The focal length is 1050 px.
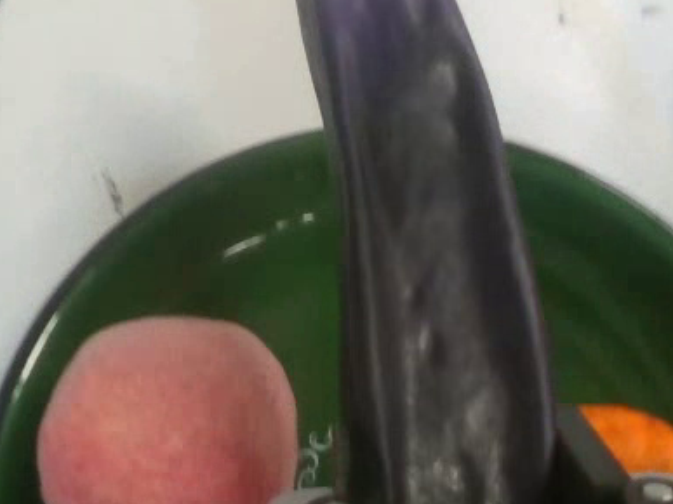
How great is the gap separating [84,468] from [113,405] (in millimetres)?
16

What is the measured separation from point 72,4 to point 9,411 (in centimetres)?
15.6

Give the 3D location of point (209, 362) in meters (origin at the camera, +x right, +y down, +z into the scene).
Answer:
(-0.031, 0.027, 0.252)

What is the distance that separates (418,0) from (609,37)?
195 mm

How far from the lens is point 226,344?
0.260 m

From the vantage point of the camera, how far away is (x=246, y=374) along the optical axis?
25.5cm

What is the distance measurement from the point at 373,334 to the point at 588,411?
0.116m

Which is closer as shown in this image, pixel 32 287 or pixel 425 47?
pixel 425 47

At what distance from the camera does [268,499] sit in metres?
0.246

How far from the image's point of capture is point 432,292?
0.170m

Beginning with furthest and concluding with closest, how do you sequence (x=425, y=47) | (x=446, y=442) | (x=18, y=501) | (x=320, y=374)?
(x=320, y=374) → (x=18, y=501) → (x=425, y=47) → (x=446, y=442)

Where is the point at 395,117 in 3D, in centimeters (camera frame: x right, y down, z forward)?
(1.0, -2.3, 17.9)

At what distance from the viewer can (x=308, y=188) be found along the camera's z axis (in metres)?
0.316

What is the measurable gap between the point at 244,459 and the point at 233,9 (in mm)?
180

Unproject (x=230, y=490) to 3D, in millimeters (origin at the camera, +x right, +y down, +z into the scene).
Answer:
(-24, 55, 239)

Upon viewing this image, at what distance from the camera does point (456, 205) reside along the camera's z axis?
6.92 inches

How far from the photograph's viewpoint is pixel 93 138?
344mm

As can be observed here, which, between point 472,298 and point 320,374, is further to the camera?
point 320,374

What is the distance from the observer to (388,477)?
0.520ft

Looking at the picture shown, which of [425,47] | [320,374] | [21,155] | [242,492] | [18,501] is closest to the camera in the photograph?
[425,47]

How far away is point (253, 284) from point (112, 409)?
0.282 ft

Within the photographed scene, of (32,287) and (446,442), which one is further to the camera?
(32,287)

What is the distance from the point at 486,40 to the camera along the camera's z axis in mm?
362
